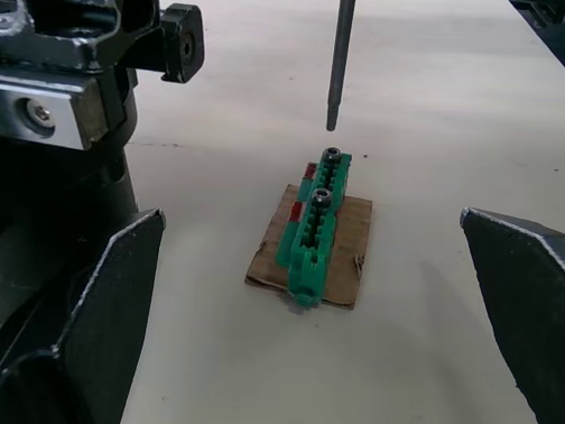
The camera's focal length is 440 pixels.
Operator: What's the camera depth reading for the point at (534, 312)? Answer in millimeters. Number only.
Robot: 75
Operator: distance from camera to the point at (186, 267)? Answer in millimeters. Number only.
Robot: 120
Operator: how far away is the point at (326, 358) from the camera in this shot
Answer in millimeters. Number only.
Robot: 101
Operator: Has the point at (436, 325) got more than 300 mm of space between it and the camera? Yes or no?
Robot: No.
